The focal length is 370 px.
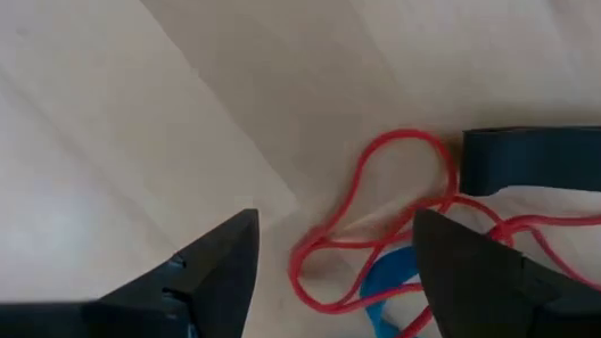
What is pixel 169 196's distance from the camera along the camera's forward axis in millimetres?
131

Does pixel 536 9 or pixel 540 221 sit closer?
pixel 536 9

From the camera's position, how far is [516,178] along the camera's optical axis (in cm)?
12.0

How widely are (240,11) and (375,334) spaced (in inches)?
5.17

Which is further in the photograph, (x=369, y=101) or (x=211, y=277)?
(x=369, y=101)

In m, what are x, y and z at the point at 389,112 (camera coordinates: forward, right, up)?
(0.116, 0.028, 0.018)

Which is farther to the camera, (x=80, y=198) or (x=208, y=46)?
(x=80, y=198)

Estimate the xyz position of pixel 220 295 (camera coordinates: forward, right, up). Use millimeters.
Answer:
(61, -13, -21)

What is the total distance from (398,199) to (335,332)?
66mm

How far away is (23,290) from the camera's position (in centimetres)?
15.1

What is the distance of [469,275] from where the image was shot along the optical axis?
7.2cm

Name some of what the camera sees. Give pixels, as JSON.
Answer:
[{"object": "black band", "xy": [560, 161]}]

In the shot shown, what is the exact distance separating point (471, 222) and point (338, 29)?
8.2 centimetres

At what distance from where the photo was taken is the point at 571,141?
0.114 metres

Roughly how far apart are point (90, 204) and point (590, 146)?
168mm

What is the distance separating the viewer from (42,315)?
36mm

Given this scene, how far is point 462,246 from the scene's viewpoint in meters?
0.077

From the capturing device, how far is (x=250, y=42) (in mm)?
109
